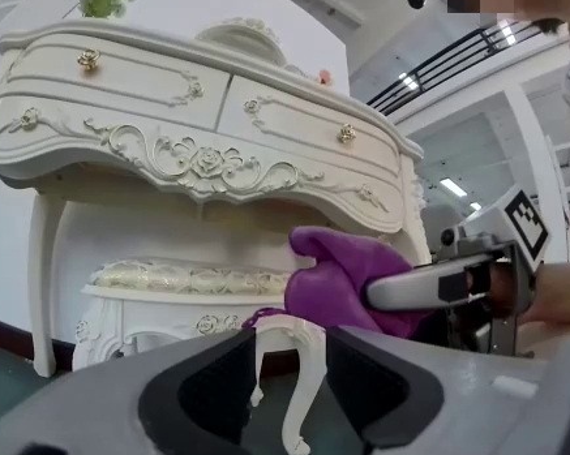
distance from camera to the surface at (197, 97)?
around 9.4 in
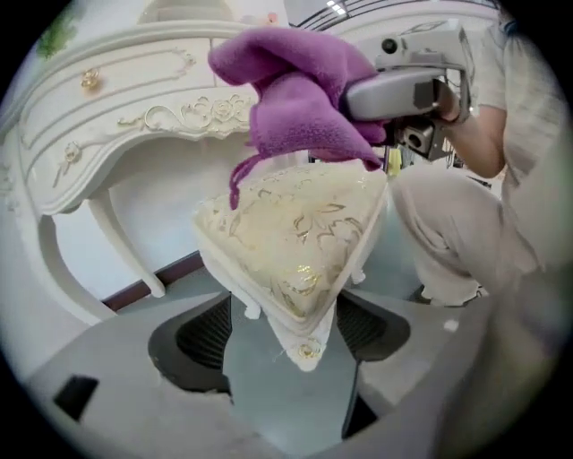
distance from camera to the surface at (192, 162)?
around 18.5 in
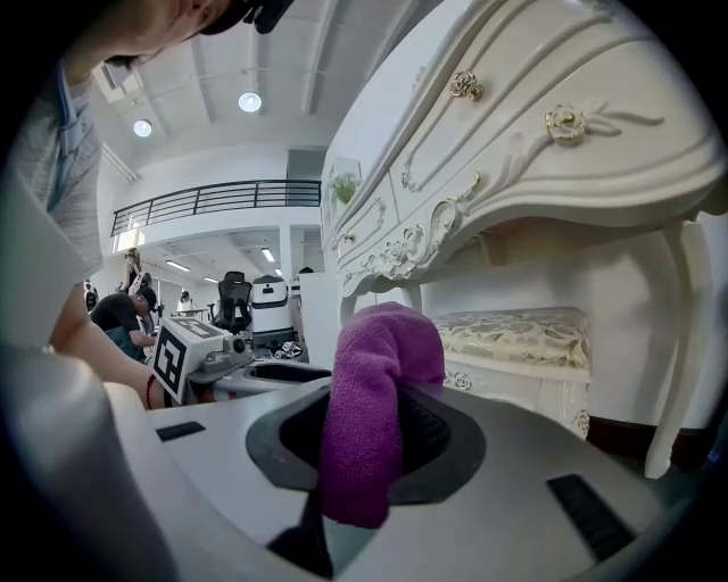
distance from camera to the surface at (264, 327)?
around 88.0 in
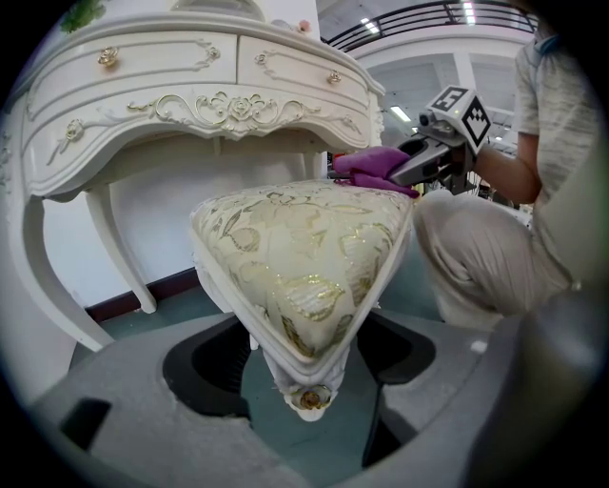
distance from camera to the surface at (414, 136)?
around 6.9 in
